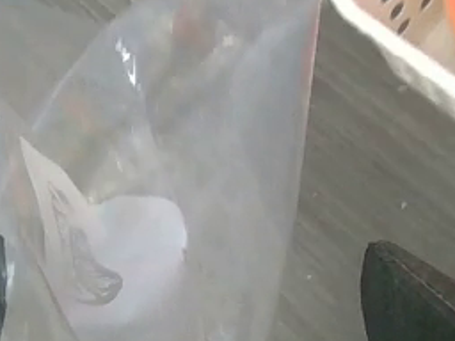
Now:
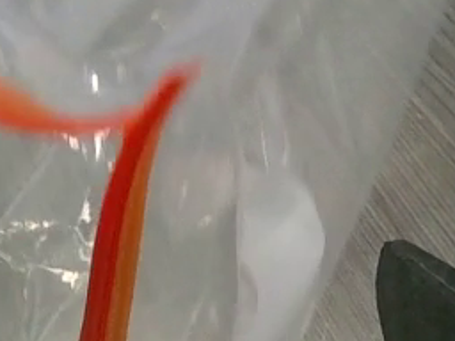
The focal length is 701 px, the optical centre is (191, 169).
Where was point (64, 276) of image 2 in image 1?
out of view
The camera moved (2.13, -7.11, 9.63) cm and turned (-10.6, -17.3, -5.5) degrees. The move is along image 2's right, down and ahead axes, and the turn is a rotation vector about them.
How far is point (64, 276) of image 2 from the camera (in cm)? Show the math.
In image 1: out of view, so can't triangulate
Depth by eye ≈ 35.4 cm
